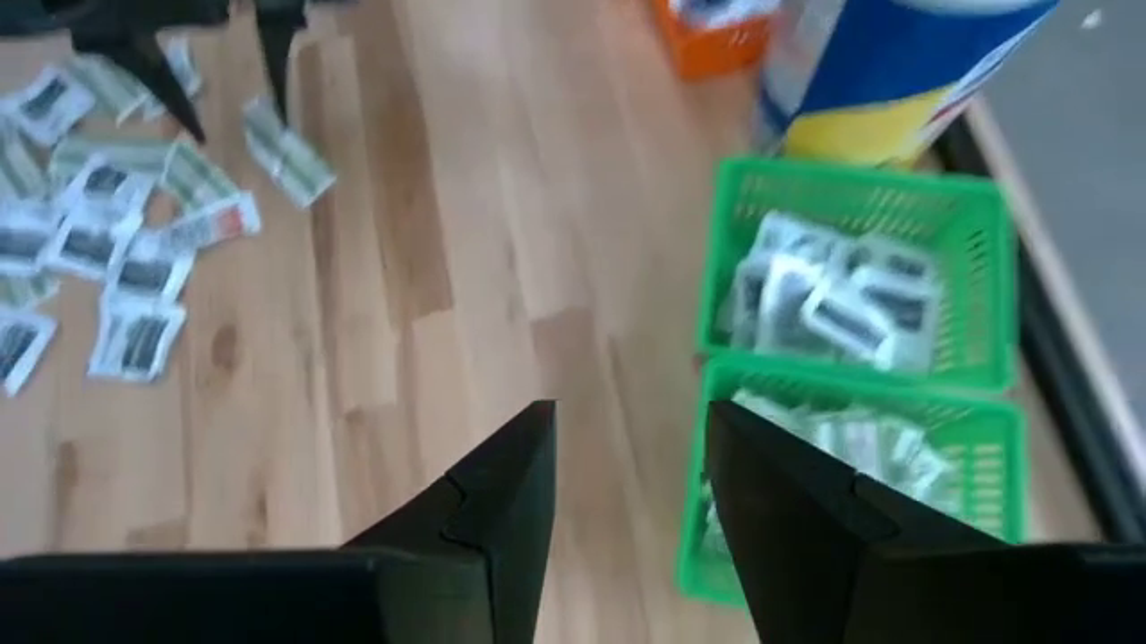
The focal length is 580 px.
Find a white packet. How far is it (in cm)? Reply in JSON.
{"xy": [49, 106], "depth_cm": 42.6}
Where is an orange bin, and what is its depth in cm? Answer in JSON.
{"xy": [713, 52], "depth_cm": 37.4}
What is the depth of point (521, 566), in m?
0.07
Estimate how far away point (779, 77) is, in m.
0.30
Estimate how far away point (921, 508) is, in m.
0.07
